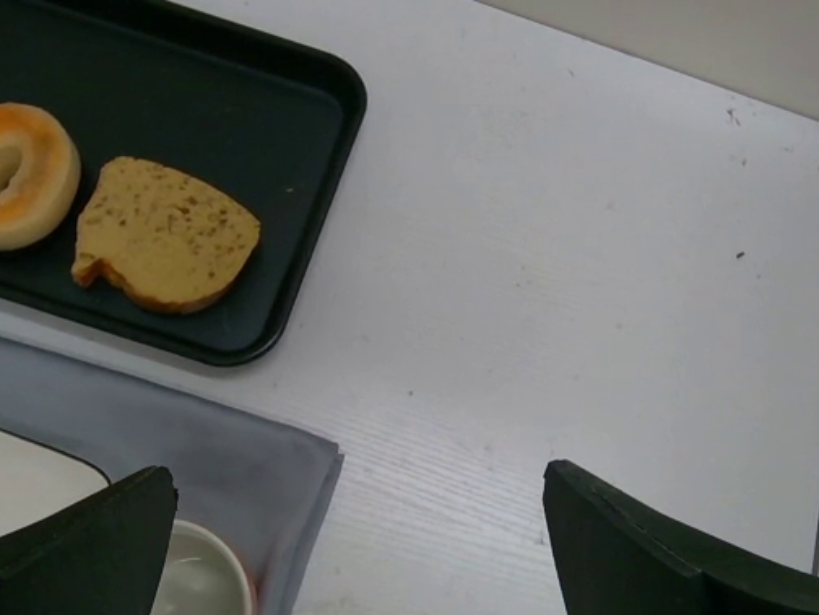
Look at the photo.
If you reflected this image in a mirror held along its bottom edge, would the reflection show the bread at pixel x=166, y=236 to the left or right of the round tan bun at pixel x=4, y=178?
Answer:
right
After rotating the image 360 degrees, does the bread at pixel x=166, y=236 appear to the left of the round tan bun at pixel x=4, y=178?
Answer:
no
